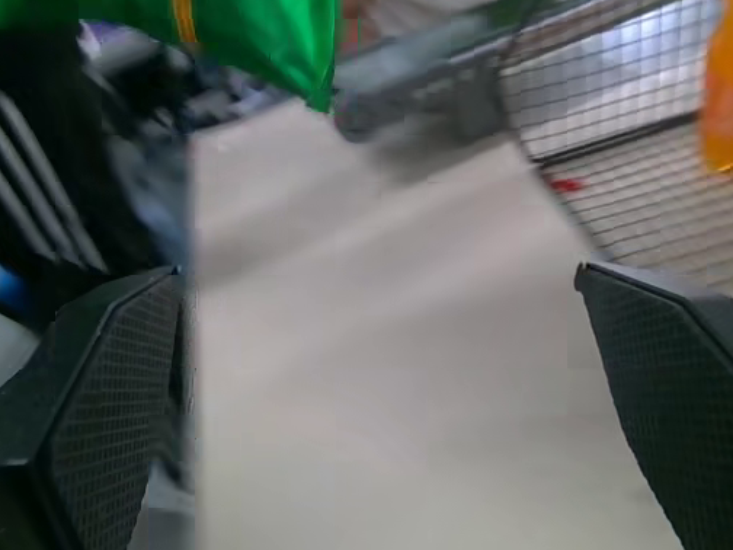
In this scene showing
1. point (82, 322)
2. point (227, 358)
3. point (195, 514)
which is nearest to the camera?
point (82, 322)

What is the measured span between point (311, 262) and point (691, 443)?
0.33 m

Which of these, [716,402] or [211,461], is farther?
[211,461]

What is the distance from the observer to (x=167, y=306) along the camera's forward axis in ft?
0.30

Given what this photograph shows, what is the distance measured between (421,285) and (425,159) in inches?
6.00

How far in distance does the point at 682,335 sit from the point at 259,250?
36.6cm

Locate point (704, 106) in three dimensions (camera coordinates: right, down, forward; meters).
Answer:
(0.192, -0.096, 0.332)

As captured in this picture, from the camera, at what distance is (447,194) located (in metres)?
0.41

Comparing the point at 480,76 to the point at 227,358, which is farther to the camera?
the point at 480,76

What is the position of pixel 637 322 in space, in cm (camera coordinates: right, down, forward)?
(3.9, 0.7, 8.5)

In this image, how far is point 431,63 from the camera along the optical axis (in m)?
0.42

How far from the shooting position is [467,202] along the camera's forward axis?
0.40m

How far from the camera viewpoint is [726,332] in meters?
0.07

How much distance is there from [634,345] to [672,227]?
0.27 meters

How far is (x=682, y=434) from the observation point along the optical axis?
0.249ft

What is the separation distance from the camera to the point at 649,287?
0.275 feet

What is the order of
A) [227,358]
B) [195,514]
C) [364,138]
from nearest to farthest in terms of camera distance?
1. [195,514]
2. [227,358]
3. [364,138]

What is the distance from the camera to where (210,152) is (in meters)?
0.67

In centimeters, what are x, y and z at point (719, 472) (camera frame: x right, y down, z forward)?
(4.1, 2.3, 7.0)

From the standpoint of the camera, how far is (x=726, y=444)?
2.69 inches

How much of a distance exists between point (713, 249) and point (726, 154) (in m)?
0.07

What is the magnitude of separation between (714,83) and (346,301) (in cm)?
23.7

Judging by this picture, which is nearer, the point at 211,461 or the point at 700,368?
the point at 700,368
